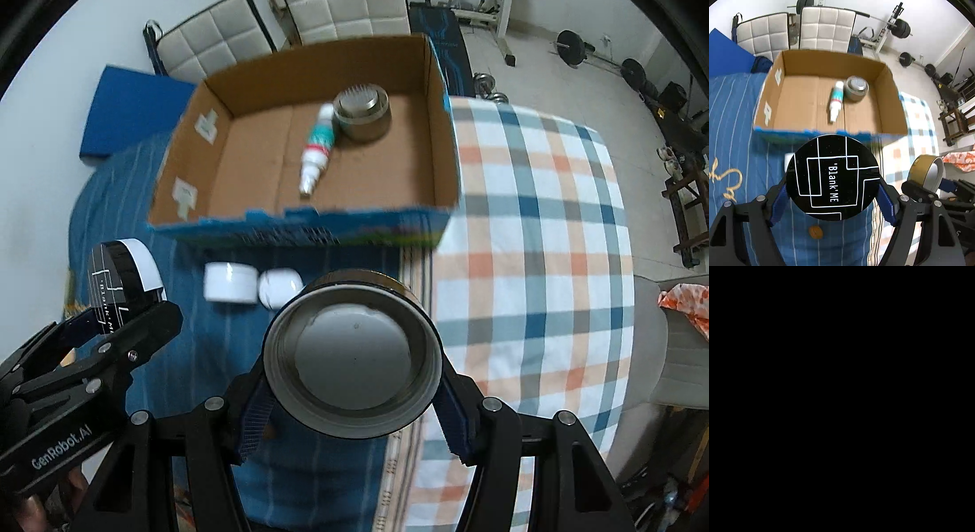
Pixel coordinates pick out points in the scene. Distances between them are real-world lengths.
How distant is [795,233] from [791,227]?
2.1cm

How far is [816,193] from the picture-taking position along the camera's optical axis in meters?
0.088

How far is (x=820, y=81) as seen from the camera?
0.379 m

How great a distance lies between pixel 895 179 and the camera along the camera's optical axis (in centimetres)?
33.4

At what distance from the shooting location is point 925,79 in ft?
6.350

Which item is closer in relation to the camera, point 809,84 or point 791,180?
point 791,180

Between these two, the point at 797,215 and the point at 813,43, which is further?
the point at 813,43

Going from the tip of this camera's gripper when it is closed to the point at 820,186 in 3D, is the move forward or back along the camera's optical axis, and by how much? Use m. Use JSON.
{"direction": "back", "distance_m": 0.040}

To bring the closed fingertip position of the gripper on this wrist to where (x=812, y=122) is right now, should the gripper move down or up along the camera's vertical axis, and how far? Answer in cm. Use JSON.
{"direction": "up", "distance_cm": 6.7}

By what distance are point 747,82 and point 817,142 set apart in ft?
1.368

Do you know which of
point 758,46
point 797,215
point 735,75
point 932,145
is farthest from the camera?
point 758,46

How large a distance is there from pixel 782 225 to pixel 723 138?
0.975 feet

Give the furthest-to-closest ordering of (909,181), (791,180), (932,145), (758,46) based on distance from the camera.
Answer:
(758,46)
(932,145)
(909,181)
(791,180)

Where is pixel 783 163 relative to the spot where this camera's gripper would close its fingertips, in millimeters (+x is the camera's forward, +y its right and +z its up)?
(149, -131, -34)

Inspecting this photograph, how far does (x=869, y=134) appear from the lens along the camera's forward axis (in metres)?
0.239

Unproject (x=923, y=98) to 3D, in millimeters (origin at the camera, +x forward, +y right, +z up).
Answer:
(1668, 1322, 570)

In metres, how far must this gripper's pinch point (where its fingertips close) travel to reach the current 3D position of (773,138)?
0.182

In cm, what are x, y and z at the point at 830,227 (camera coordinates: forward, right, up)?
(24.9, -2.4, -23.8)

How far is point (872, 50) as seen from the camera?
1740 mm

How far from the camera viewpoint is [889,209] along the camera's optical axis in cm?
6.8

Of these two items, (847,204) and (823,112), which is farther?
(823,112)

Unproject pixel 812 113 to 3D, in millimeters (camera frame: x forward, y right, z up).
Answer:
(336, -80, 53)

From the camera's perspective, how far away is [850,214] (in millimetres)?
91

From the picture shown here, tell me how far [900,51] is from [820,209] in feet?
8.652

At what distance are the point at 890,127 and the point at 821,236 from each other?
0.336 metres

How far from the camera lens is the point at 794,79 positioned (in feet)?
1.182

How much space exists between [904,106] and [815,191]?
464 millimetres
